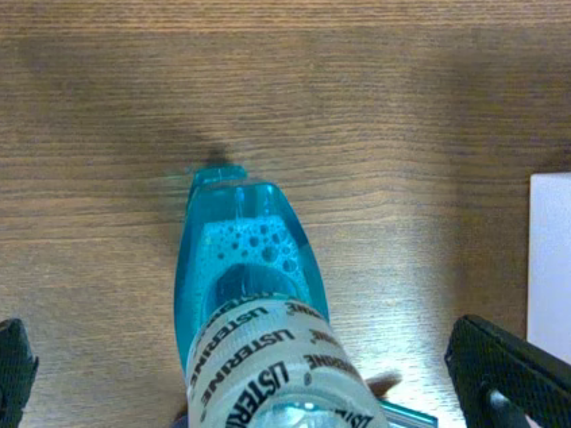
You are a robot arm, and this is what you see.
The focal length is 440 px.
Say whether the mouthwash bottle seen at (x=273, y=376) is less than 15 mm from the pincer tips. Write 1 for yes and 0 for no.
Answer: 0
